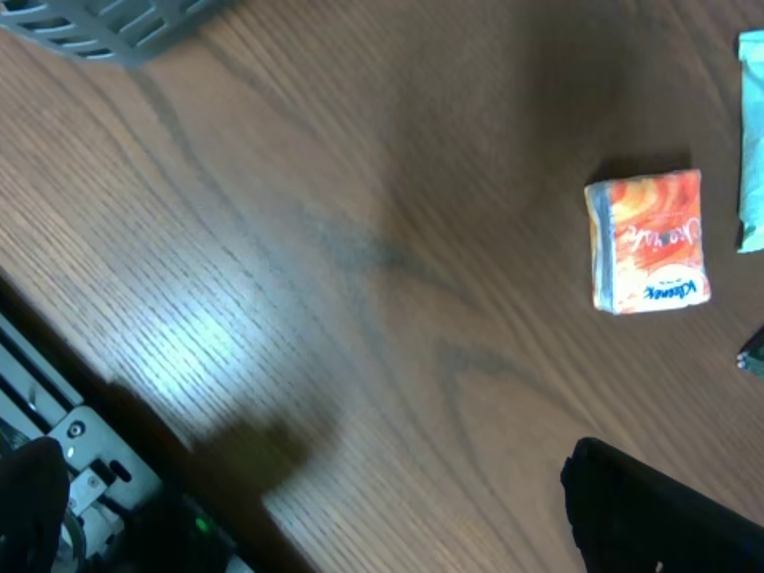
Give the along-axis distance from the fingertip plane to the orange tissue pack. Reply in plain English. The orange tissue pack: 192 millimetres.
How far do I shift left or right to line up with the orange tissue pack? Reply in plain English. Estimate: 177 millimetres to the right.
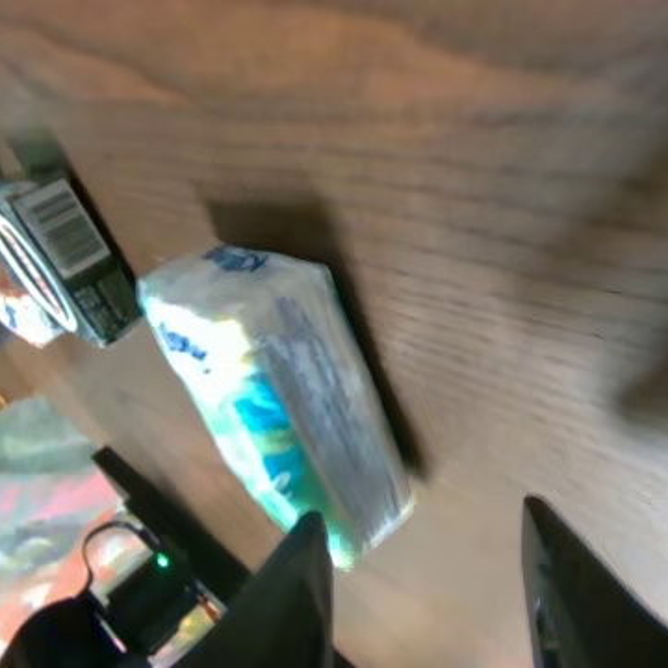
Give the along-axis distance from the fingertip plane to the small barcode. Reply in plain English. The small barcode: 134 millimetres.
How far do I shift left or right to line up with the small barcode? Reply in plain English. Estimate: 124 millimetres to the left.
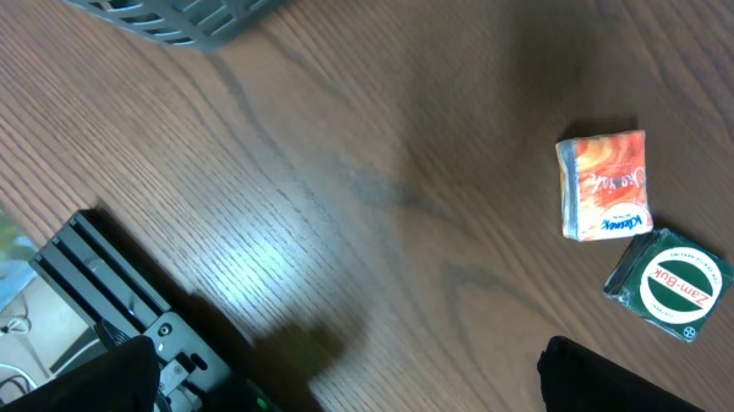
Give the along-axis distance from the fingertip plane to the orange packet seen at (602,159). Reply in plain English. The orange packet seen at (602,159): 192 millimetres.
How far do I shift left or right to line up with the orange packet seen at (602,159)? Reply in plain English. Estimate: 177 millimetres to the right.
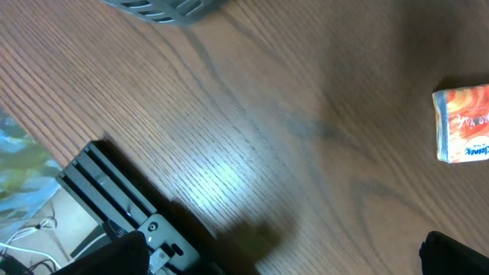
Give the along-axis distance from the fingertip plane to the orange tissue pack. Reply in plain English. The orange tissue pack: 192 millimetres.
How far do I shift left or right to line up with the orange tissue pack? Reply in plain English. Estimate: 177 millimetres to the right.
